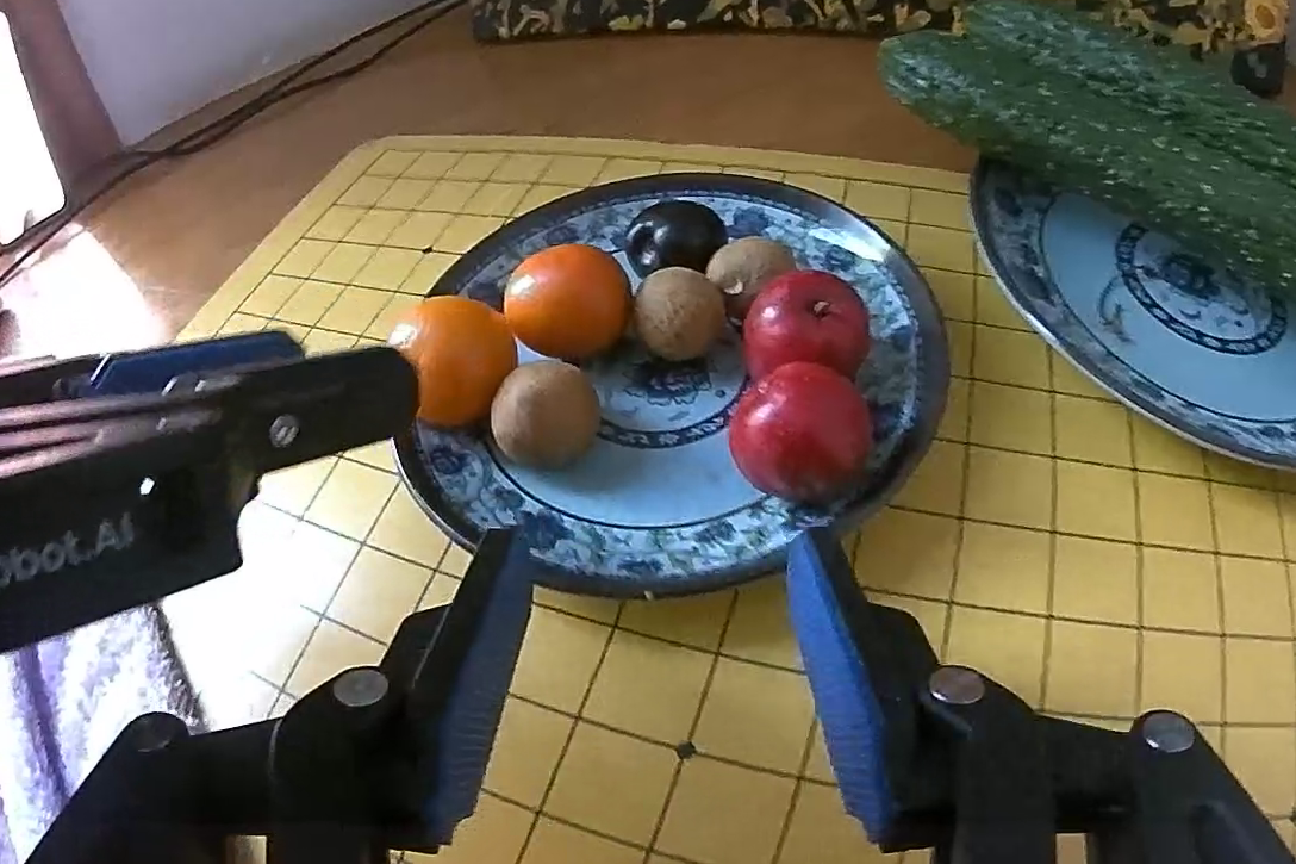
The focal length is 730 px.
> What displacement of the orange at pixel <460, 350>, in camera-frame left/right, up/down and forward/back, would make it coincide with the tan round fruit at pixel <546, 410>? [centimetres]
2.2 centimetres right; 1.4 centimetres down; 0.5 centimetres back.
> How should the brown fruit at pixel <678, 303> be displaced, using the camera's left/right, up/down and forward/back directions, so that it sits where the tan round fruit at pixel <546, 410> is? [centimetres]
3.1 centimetres left; 2.6 centimetres down; 1.9 centimetres back.
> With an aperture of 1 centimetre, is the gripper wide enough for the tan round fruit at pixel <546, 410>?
No.
